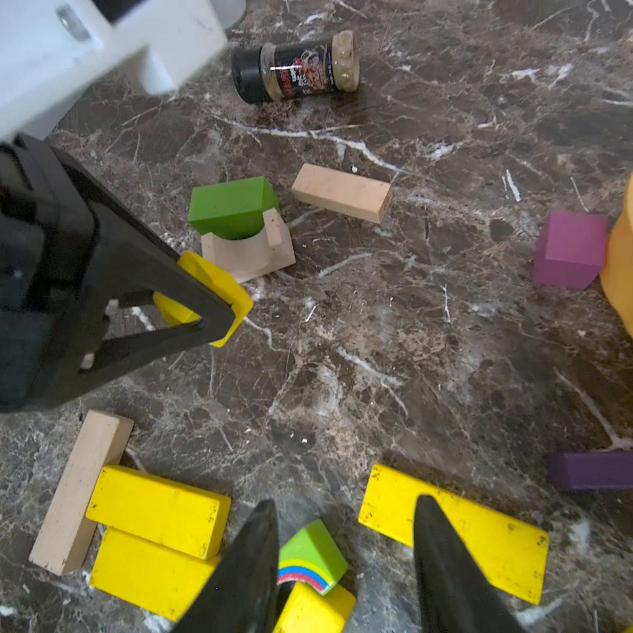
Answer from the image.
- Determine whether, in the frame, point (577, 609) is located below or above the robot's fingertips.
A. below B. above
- A.
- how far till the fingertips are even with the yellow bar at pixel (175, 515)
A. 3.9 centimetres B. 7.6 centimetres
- B.
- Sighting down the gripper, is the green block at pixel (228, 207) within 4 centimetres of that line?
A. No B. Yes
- A.
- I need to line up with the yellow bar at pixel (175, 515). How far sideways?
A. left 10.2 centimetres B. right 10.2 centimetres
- A.
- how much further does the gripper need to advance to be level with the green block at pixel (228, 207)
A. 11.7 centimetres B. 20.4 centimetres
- B.
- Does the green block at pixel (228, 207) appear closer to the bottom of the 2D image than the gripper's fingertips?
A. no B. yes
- A.
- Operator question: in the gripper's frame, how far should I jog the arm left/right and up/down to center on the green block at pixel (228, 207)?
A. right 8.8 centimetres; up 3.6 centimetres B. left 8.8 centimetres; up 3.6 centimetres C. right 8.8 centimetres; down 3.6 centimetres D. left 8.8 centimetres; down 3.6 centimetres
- B.
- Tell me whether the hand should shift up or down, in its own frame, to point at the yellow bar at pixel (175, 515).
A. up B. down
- B.
